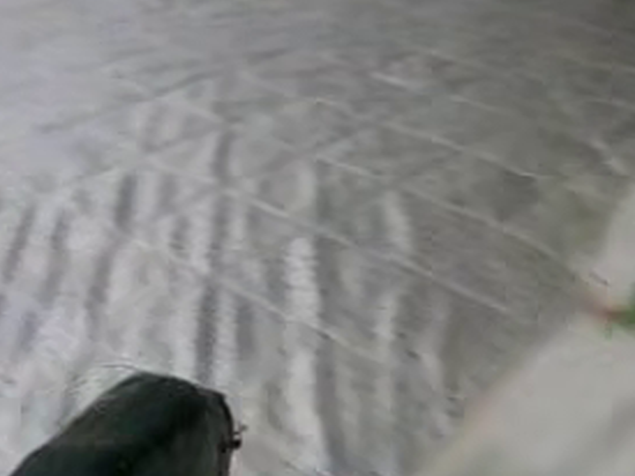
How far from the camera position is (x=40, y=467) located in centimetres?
7.6

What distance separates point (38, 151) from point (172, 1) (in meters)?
0.380

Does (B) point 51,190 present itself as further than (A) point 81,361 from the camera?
Yes

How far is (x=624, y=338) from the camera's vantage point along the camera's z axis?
1.266 ft

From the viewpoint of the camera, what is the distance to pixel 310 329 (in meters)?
0.602

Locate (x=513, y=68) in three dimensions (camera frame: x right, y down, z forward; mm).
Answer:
(203, -174, 974)

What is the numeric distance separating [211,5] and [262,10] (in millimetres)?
60

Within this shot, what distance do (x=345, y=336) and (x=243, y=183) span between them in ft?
0.712

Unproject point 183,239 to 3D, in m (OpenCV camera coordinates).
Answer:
(-0.094, 0.003, 0.701)

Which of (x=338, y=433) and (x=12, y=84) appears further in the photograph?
(x=12, y=84)

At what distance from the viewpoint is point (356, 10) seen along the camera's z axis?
1126 mm

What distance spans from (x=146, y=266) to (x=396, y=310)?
17.8cm

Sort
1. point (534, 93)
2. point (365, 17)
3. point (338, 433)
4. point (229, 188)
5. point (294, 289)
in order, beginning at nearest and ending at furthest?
point (338, 433) → point (294, 289) → point (229, 188) → point (534, 93) → point (365, 17)

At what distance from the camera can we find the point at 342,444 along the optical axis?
51.1cm

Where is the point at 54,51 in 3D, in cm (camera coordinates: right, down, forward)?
(-25.7, -18.1, 101.6)

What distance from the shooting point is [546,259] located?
2.185 feet

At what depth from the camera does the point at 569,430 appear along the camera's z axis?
1.202 feet

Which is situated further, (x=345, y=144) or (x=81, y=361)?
(x=345, y=144)

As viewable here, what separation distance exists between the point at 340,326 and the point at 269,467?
5.14 inches

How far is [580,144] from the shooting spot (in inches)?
32.46

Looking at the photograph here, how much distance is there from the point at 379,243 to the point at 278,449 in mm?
220

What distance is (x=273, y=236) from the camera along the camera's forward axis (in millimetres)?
701

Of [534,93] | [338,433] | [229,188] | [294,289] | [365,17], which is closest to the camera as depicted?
[338,433]
